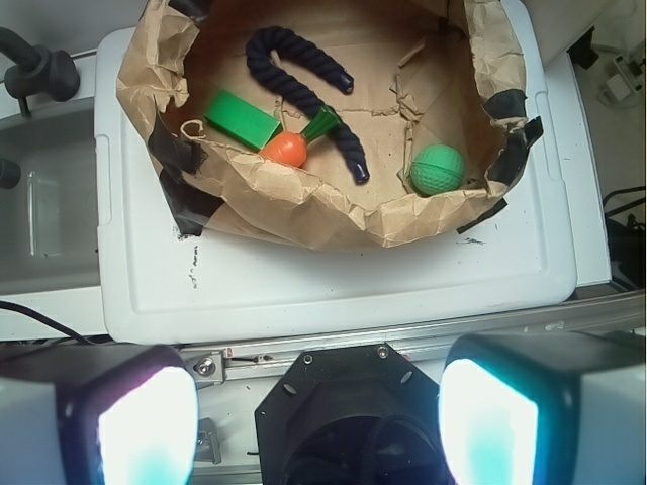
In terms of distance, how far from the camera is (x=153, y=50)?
7.91 inches

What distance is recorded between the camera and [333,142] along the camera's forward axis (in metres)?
0.300

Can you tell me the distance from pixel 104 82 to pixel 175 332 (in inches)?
10.27

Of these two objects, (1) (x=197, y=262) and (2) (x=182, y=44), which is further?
(1) (x=197, y=262)

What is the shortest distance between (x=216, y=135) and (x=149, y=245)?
117mm

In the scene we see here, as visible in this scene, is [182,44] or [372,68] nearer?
[182,44]

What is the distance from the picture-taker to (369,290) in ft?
0.963

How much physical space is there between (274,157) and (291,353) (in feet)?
0.551

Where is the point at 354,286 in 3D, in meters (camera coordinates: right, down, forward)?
(0.041, 0.034, 0.294)

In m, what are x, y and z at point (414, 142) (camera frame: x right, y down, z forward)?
(0.097, -0.094, 0.297)

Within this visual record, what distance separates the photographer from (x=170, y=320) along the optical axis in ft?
0.971

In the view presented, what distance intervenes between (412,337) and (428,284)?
49 mm

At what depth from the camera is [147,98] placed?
0.204 m

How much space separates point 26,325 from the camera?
316 millimetres

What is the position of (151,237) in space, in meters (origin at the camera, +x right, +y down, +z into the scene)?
(-0.144, -0.009, 0.303)

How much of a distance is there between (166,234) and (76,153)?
0.485ft

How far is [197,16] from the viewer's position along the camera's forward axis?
210 mm

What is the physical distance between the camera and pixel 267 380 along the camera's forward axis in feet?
0.965

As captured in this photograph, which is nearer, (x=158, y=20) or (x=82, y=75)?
(x=158, y=20)

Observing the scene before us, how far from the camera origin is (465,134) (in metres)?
0.285

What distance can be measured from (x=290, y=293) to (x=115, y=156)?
0.213 m
